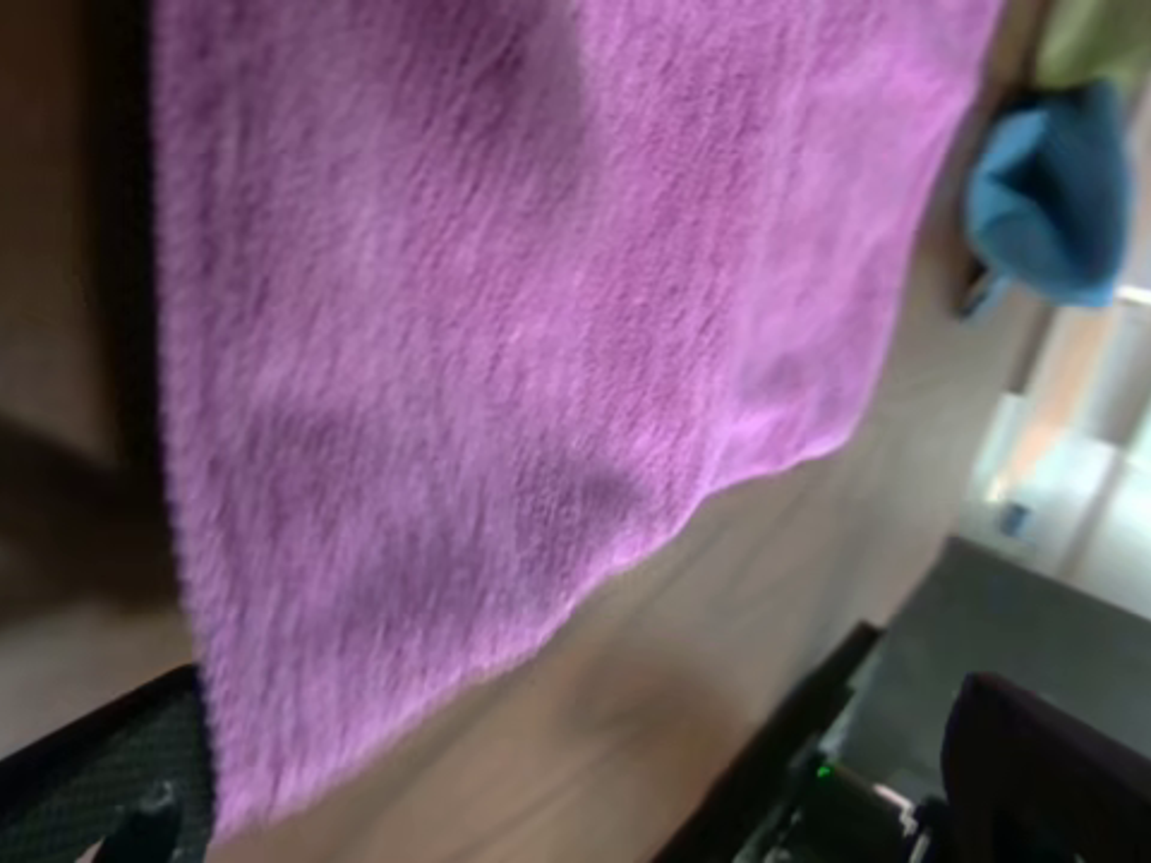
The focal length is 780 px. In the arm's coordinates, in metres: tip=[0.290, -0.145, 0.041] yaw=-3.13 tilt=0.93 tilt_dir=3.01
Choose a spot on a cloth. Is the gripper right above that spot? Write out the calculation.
Cloth: at (535, 214)
Spot straight below the gripper: (336, 554)
Offset right in the image: about 0.050 m
Offset up in the image: about 0.040 m
Image right, in the arm's axes = (cos(yaw), sin(yaw)) = (cos(-3.13), sin(-3.13)) = (-1.000, -0.012)
Image up, in the arm's axes = (-sin(yaw), cos(yaw)) = (0.012, -1.000)
Move = offset right * image right + offset up * image up = 0.050 * (-1.000, -0.012) + 0.040 * (0.012, -1.000) = (-0.050, -0.041) m
Goal = tip + move = (0.290, -0.145) + (-0.050, -0.041) = (0.240, -0.186) m
Distance to move = sqrt((-0.050)^2 + (-0.041)^2) = 0.065 m
Lined up (within 0.02 m)? 0.065 >= 0.02, so no
